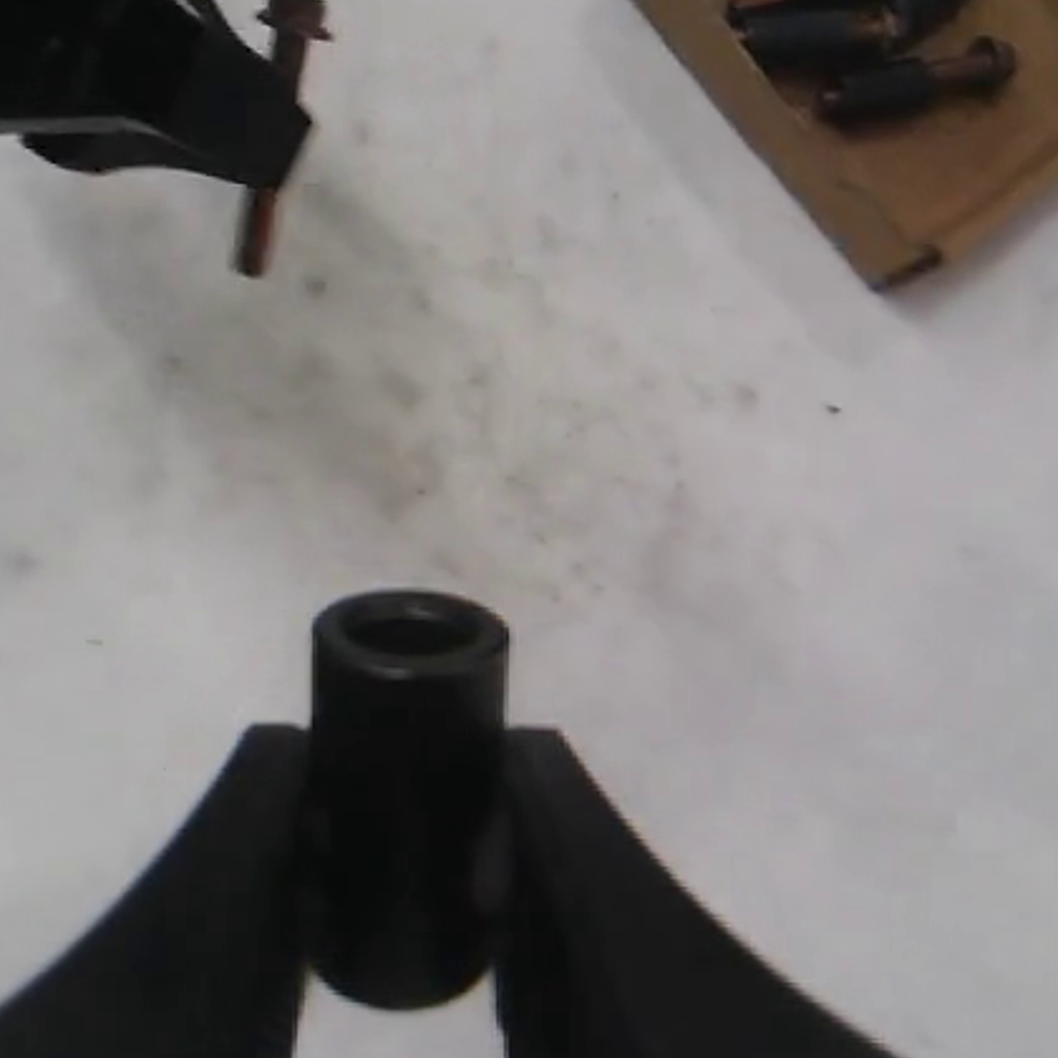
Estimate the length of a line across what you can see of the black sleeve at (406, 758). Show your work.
True size ≈ 3.7 cm
Endpoints: (404, 1009), (409, 590)
Size in the image = √((409 − 404)² + (1009 − 590)²) = 419 px
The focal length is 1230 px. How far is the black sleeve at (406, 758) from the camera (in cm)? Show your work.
Distance = focal length × true size ÷ size in the image = 1230 × 3.7 ÷ 419 = 10.9 cm
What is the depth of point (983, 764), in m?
0.42
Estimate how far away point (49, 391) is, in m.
0.41
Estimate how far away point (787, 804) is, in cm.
40.7
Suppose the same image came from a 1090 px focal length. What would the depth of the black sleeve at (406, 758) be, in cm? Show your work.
Distance = focal length × true size ÷ size in the image = 1090 × 3.7 ÷ 419 = 9.6 cm
